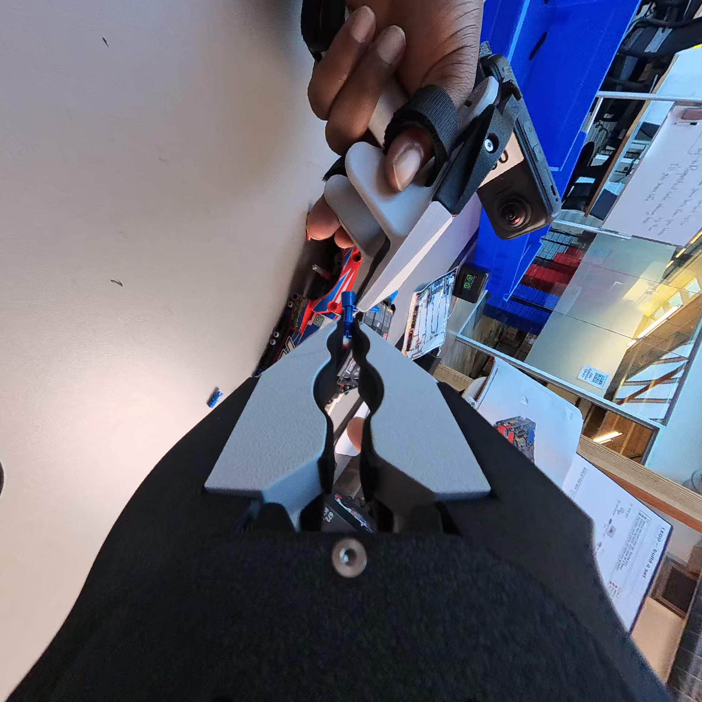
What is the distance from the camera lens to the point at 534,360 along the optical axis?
403.5 cm

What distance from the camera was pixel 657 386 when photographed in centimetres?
351.0

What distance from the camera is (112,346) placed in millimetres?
179

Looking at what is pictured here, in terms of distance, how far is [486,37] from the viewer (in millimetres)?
300

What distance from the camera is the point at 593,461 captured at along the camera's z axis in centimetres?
215.0

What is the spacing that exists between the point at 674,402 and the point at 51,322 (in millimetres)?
4804

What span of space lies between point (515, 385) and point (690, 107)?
109.97 inches

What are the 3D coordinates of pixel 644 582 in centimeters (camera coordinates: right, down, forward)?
(52.3, 41.4, 52.6)

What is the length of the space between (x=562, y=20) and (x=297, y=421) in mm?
706

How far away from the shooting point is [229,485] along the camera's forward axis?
0.06 m

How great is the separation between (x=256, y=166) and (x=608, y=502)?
743 millimetres

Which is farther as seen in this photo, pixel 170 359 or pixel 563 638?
pixel 170 359

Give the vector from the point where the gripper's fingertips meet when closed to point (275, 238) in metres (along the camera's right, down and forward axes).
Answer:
(-0.061, -0.076, 0.085)

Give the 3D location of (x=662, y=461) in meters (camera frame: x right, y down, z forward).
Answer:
(3.082, 1.097, 2.912)

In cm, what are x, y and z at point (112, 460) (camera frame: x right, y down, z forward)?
(-17.2, 7.9, 21.2)

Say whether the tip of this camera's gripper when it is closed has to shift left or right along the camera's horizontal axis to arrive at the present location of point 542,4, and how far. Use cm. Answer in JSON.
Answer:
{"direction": "right", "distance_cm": 26.0}

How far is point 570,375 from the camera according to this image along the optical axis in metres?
3.79

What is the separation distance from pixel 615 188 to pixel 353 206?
5.81m

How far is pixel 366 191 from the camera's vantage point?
0.464 feet

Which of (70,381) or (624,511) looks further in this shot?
(624,511)

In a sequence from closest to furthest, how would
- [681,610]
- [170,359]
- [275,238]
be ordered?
[170,359] < [275,238] < [681,610]

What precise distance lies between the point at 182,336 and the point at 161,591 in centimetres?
19.6

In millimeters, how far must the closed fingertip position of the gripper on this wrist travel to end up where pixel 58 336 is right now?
156

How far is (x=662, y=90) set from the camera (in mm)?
2697

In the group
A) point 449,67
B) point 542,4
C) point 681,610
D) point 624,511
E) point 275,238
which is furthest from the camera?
point 681,610

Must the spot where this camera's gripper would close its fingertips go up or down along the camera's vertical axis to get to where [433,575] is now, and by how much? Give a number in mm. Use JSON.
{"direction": "down", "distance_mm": 51}

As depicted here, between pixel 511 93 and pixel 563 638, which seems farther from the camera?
pixel 511 93
